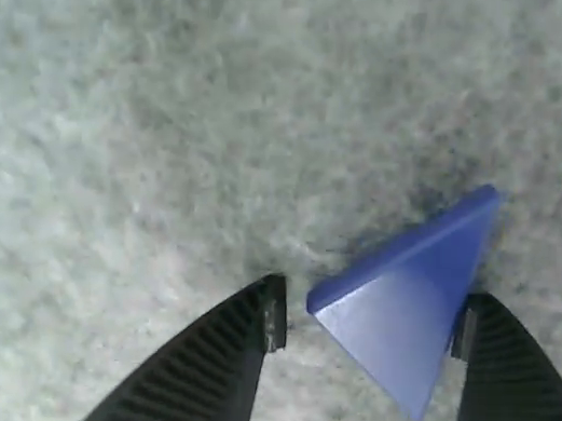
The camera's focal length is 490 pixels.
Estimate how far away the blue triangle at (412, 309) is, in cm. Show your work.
Real size: about 4.2 cm
Edges: (358, 362), (488, 237)
Apparent size = sqrt((488 - 358)^2 + (362 - 237)^2) = 180 px
Depth = focal length * real size / apparent size = 490 * 4.2 / 180 = 11.4 cm
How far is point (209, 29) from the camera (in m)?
0.093
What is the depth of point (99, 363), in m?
0.130
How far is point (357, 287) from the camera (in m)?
0.108
